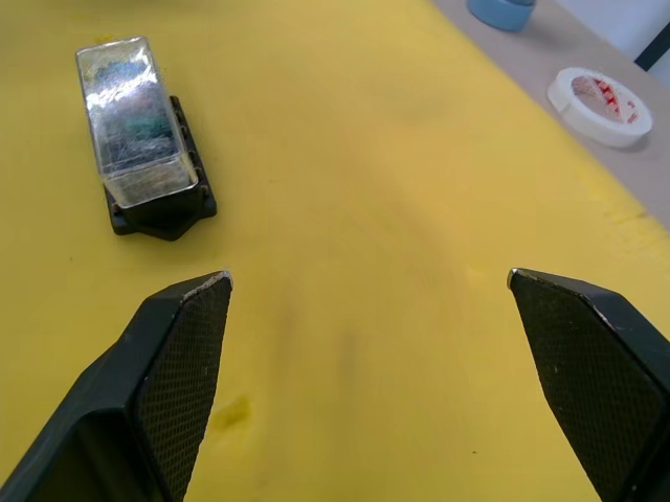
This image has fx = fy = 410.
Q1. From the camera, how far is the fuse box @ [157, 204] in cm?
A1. 19.1 centimetres

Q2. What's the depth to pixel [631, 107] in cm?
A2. 42.7 centimetres

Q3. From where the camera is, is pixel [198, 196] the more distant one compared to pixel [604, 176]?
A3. Nope

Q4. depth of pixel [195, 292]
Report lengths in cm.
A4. 8.1 centimetres

